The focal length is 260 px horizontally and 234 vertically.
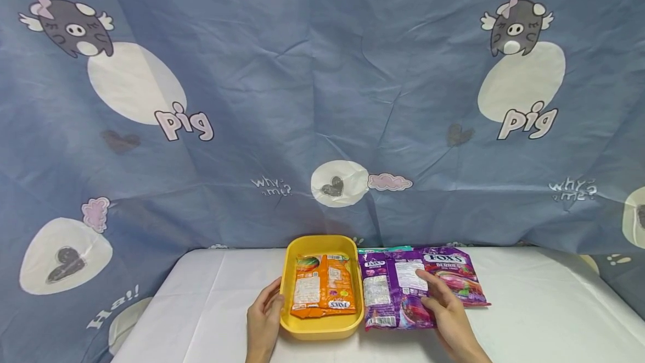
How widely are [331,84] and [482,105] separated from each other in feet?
0.851

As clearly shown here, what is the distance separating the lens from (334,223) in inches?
24.03

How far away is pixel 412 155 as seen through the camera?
19.19 inches

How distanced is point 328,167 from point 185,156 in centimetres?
27.7

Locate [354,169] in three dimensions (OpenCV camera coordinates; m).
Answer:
(0.063, -0.025, 0.516)

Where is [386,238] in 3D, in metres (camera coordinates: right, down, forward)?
(0.161, 0.159, 0.655)

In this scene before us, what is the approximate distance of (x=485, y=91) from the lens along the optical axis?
41.8 cm

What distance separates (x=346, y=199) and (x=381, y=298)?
216 millimetres

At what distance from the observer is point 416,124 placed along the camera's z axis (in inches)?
17.67

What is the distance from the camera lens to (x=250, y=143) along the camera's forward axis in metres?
0.469

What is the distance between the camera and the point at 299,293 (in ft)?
1.840

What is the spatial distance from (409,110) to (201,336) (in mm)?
603

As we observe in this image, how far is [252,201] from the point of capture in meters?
0.584

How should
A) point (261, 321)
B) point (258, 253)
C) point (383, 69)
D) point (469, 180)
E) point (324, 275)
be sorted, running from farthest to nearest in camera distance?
point (258, 253) > point (324, 275) > point (469, 180) > point (261, 321) > point (383, 69)

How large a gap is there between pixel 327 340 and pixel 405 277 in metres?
0.194

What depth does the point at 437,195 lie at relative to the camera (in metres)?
0.563

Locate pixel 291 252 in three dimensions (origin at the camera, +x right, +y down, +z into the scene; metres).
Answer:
(-0.070, 0.183, 0.611)

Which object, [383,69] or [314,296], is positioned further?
[314,296]

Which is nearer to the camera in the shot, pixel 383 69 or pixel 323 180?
pixel 383 69

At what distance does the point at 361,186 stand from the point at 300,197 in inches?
5.09

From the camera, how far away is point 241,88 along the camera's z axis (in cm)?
39.6

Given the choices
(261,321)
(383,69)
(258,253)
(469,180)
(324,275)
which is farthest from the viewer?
(258,253)

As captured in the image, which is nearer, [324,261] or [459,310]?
[459,310]
